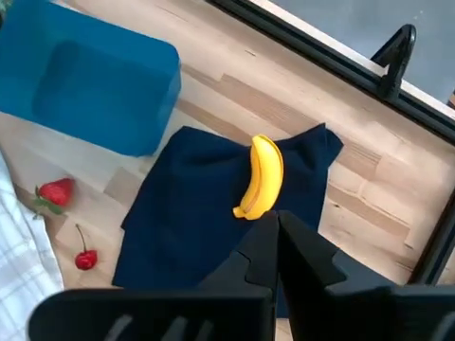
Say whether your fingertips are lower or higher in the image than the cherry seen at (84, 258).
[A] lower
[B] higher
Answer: [B] higher
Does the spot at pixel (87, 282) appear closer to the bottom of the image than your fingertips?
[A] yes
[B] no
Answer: [A] yes
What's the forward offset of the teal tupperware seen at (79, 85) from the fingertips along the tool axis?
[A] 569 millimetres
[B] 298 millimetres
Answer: [B] 298 millimetres
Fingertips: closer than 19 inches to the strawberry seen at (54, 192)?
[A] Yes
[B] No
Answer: [A] Yes
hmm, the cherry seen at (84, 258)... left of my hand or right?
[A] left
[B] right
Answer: [A] left
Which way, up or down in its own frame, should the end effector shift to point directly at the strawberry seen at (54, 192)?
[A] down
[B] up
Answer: [A] down
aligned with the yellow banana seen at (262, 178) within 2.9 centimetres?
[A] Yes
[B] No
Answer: [B] No
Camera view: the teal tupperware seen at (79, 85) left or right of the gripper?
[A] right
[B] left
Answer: [B] left
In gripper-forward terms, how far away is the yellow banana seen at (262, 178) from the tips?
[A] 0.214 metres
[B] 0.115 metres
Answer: [A] 0.214 metres
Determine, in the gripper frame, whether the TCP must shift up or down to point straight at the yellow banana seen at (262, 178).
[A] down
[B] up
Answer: [A] down
